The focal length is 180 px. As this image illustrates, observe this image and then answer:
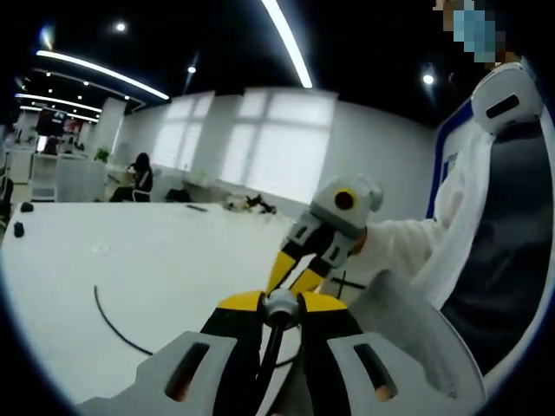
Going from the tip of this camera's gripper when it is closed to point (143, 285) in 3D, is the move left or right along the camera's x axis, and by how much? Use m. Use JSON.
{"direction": "left", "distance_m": 0.346}

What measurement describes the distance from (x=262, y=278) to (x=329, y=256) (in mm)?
449

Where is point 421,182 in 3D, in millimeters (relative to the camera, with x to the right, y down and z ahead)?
(2040, -386, 2046)

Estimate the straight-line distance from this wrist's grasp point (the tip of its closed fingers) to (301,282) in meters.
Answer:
0.06

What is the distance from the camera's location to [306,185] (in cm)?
252.6

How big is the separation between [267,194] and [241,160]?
2.307 feet

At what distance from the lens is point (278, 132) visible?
2.62 meters

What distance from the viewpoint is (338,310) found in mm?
79

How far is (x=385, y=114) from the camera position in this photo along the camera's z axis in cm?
216.5

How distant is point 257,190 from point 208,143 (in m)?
1.31

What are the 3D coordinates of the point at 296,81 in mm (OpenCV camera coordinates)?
(267, -2121, 2518)

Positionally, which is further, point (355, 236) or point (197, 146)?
point (197, 146)

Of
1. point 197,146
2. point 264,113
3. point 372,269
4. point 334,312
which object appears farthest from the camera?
point 197,146

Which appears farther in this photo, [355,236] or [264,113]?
[264,113]

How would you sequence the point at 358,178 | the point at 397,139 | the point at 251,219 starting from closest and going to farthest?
the point at 358,178 < the point at 251,219 < the point at 397,139

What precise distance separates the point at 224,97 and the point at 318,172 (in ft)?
7.51

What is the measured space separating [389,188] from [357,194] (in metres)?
2.46

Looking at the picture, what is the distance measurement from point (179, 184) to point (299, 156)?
164.3 cm

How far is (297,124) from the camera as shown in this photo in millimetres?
2544

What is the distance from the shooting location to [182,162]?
3.13 meters

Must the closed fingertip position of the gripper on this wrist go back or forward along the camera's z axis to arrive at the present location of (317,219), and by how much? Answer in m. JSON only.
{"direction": "forward", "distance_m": 0.124}

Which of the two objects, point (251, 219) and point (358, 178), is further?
point (251, 219)

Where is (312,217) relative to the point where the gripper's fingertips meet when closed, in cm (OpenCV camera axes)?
(3.9, -4.7, 12.4)

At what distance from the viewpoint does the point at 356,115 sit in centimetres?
229.5

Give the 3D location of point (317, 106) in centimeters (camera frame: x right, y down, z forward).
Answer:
(57.6, -157.5, 245.0)

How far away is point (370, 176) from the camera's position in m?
2.28

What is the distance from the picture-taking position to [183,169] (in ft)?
10.25
